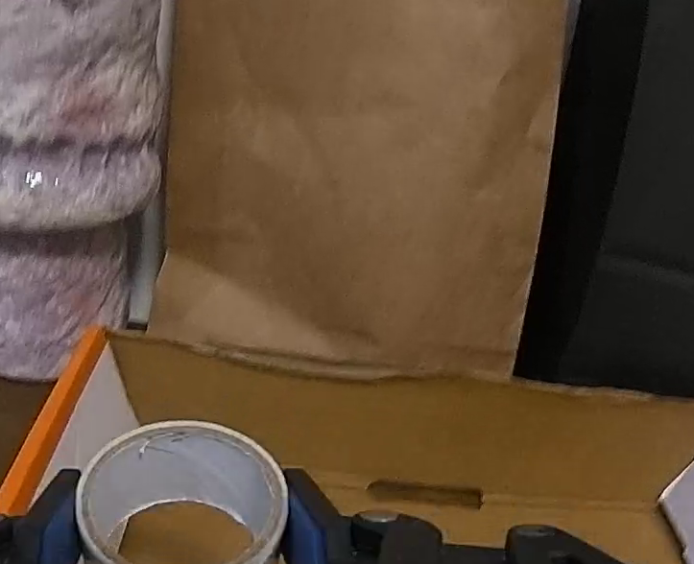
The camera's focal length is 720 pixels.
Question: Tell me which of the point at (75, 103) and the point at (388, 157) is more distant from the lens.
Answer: The point at (388, 157).

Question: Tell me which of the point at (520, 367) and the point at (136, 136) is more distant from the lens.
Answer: The point at (520, 367).

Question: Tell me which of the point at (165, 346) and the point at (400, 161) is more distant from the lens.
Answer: The point at (400, 161).

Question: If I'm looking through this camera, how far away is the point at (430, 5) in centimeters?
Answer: 33.8 cm.

